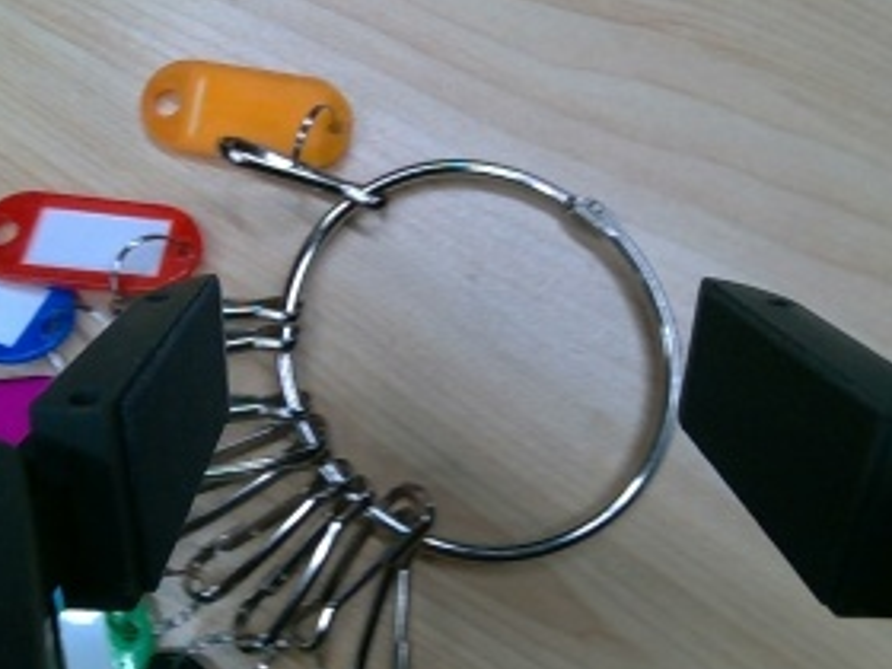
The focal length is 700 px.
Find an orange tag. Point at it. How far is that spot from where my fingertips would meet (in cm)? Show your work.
Where the fingertips would meet: pixel (451, 336), depth: about 11.2 cm
Orange tag: pixel (211, 100), depth: about 15.4 cm
Forward = object depth - fingertip depth = 15.4 - 11.2 = 4.2 cm
Right of the fingertips: about -5.0 cm
Down from the fingertips: about -5.0 cm
Straight-line distance = sqrt(forward^2 + right^2 + down^2) = sqrt(4.2^2 + (-5.0)^2 + (-5.0)^2) = 8.2 cm
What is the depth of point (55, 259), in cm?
14.2
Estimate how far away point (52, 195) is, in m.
0.149
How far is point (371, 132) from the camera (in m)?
0.163
